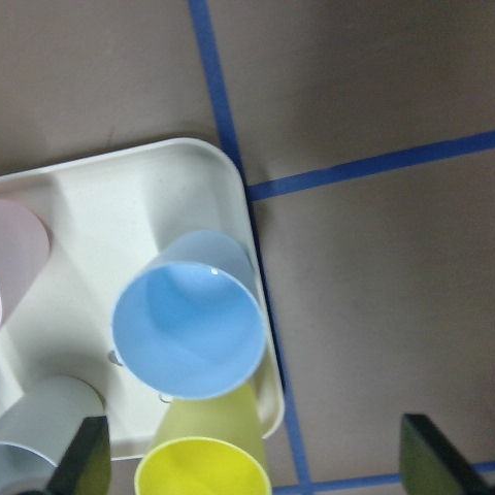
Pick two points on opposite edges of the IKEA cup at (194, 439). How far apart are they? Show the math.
Physical size ≈ 6.4 cm
Opposite edges: (154, 439), (262, 439)
Size in the image = 262 − 154 = 108 px
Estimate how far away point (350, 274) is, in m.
0.306
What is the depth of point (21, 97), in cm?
28.4
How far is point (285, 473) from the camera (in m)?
0.366
